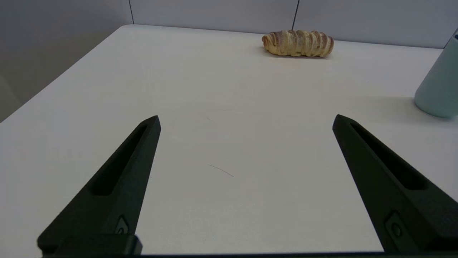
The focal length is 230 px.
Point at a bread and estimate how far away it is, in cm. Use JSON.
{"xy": [298, 43], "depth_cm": 46.8}
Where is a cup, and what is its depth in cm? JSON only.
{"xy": [438, 86], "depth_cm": 33.4}
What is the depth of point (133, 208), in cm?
8.2
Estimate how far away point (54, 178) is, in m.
0.225
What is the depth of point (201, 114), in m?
0.320
